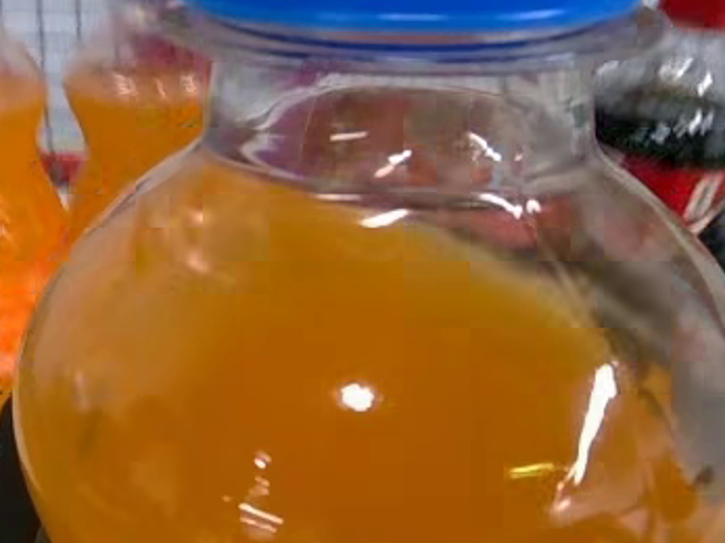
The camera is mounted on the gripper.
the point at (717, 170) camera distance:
317mm
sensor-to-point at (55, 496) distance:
61mm
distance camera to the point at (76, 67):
262mm
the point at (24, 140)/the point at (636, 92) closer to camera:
the point at (24, 140)
